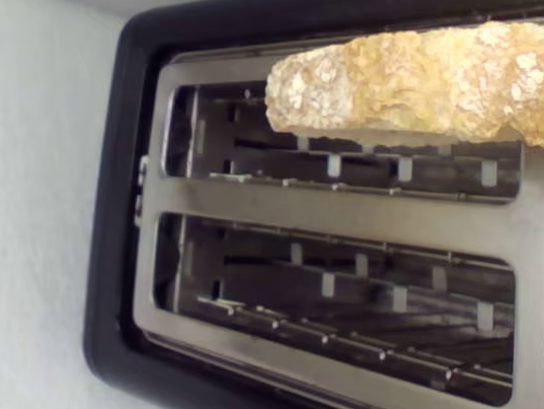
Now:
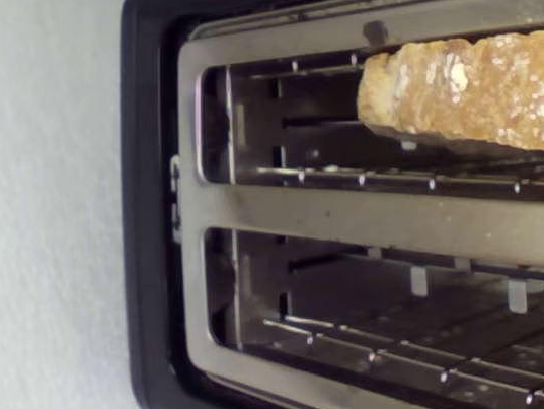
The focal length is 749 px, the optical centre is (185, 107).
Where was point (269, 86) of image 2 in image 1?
[228, 110]
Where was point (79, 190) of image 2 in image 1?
[63, 185]
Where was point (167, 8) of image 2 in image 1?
[156, 36]
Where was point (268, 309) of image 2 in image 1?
[203, 291]
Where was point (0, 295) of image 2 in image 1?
out of view
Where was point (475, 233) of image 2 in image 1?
[352, 219]
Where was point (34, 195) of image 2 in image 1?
[25, 182]
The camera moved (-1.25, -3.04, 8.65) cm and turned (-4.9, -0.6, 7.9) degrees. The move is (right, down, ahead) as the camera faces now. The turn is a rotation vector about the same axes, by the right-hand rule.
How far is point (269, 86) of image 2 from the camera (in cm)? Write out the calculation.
Same point in image 1: (228, 110)
Lens distortion: small
Corrected for the turn = (228, 110) rotated by (4.9, 0.6, -7.9) degrees = (232, 39)
Disparity in y = 39 - 86 = -47 px
Pixels from centre = 39 - 107 = -68 px
Depth = (focal length * move down - pixels from centre * move ahead) / disparity = (749 * (-3.04) - (-68) * 8.65) / (-47) = (-2276.96 - (-588.2)) / (-47) = -1688.76 / (-47) = 35.9 cm
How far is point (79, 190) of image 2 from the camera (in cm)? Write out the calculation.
Same point in image 1: (63, 185)
Lens distortion: small
Corrected for the turn = (63, 185) rotated by (4.9, 0.6, -7.9) degrees = (79, 136)
Disparity in y = 136 - 190 = -54 px
Pixels from centre = 136 - 107 = 29 px
Depth = (focal length * move down - pixels from centre * move ahead) / disparity = (749 * (-3.04) - 29 * 8.65) / (-54) = (-2276.96 - 250.85) / (-54) = -2527.81 / (-54) = 46.8 cm
